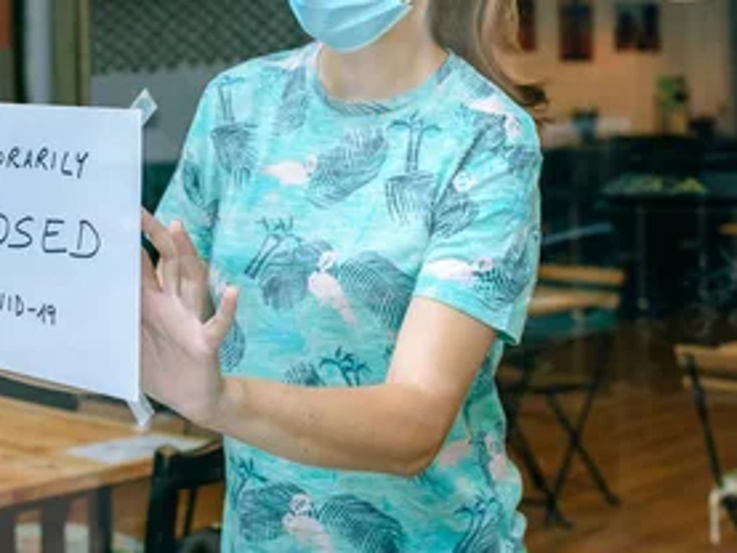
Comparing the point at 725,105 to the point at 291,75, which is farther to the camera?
the point at 725,105

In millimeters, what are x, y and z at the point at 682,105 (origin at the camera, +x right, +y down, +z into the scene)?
(737, -403, 4670)

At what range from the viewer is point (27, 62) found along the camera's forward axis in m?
2.99

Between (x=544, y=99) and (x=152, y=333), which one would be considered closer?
(x=152, y=333)

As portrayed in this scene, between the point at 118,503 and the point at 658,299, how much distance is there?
1865 millimetres

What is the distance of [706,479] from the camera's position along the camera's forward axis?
446cm

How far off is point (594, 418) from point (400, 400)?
3.53 meters

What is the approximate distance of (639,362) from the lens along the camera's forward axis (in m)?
4.80

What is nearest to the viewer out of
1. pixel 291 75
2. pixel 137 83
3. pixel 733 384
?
pixel 291 75

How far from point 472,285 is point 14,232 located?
14.1 inches

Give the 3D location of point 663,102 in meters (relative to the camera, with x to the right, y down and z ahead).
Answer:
(0.69, -0.41, 4.67)

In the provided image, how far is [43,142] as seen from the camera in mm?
1499

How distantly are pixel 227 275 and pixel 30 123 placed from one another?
0.21 metres

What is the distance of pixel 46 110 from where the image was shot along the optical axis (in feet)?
4.97

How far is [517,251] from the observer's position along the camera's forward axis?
151 cm

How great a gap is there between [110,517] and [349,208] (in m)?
1.90

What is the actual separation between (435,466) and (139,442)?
174 centimetres

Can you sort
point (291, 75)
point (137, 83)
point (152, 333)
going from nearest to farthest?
point (152, 333) < point (291, 75) < point (137, 83)

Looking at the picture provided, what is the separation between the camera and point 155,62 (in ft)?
9.43

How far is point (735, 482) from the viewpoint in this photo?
422 centimetres

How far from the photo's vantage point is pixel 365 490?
1.62 metres

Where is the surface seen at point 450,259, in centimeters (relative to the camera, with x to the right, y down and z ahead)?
(6, -1, 149)

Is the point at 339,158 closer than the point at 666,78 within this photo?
Yes
